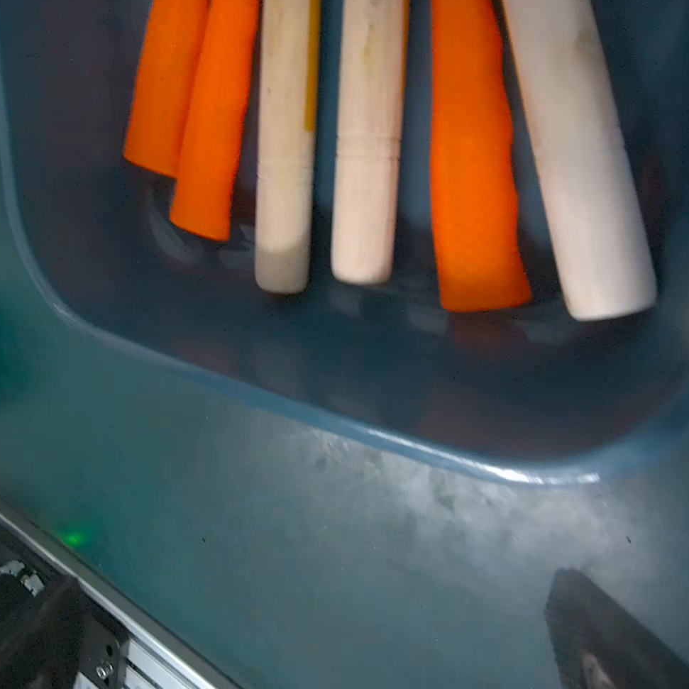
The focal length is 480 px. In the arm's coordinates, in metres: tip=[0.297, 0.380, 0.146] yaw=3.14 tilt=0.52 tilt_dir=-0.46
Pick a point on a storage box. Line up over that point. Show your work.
Storage box: pixel (351, 421)
Spot straight below the gripper: (439, 396)
Error right in the picture ≈ -0.013 m
Error up in the picture ≈ 0.014 m, after correcting for the viewing angle (in raw pixels, the point is below the landing spot)
Picture right, in the arm's axes = (cos(yaw), sin(yaw)) = (cos(3.14), sin(3.14)) = (-1.000, 0.002)
Picture up, in the arm's axes = (-sin(yaw), cos(yaw)) = (-0.002, -1.000)
Move = error right × picture right + error up × picture up = -0.013 × (-1.000, 0.002) + 0.014 × (-0.002, -1.000) = (0.013, -0.014) m
Goal = tip + move = (0.297, 0.380) + (0.013, -0.014) = (0.310, 0.366) m
Length of the move = √(0.013² + (-0.014)²) = 0.019 m
Lined up before moving (within 0.02 m)? 0.019 < 0.02, so yes
